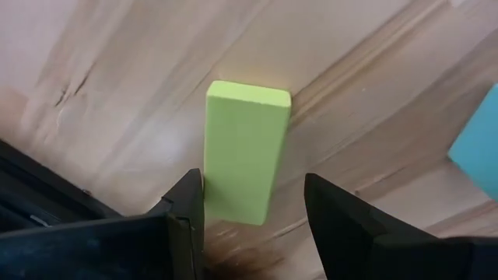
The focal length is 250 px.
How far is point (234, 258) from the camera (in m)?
0.15
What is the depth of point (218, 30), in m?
0.08
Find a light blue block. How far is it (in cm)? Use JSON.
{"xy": [472, 152], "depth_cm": 9.0}
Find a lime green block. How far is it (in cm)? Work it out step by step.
Location: (247, 113)
Edges: (204, 147), (279, 159)
Size in pixels = √((279 − 204)² + (159 − 147)²) = 76 px
Physical size ≈ 2.8 cm
Distance from the camera = focal length × physical size / size in pixels = 250 × 2.8 / 76 = 9.2 cm
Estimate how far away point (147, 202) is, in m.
0.13
